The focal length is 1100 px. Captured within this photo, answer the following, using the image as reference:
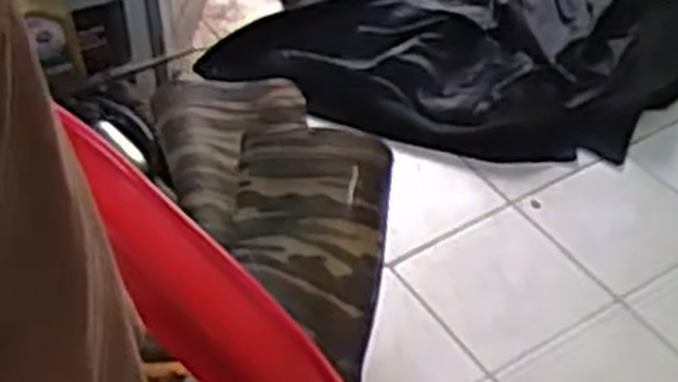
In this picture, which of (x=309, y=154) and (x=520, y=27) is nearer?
(x=309, y=154)

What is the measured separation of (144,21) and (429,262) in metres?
0.496

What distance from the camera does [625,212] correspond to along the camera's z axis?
1.422m

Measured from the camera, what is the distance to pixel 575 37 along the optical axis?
1.621 metres

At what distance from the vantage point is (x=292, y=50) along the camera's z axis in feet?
5.126

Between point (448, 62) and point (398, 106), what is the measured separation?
0.346 ft

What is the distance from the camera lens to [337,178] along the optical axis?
3.810 feet

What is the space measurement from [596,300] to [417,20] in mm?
516

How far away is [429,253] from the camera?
1328mm

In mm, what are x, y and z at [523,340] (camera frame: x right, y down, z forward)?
(213, 172, 1254)

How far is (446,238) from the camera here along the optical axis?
1345mm

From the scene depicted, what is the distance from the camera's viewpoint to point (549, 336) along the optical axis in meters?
1.259

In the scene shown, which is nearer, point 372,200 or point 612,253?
point 372,200

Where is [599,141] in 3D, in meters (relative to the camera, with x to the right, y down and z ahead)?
(0.358, -0.068, 1.486)

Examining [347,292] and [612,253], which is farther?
[612,253]

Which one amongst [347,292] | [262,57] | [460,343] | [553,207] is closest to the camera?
[347,292]

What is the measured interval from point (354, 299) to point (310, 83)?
48.3cm

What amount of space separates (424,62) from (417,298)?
395 millimetres

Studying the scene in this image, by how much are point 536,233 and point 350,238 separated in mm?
336

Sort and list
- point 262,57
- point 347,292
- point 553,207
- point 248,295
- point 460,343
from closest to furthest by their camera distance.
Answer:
point 248,295 < point 347,292 < point 460,343 < point 553,207 < point 262,57

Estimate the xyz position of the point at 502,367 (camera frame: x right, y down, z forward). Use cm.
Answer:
(18.4, 19.8, 122.6)

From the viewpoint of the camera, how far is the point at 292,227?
3.705 ft

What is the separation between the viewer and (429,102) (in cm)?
150.8
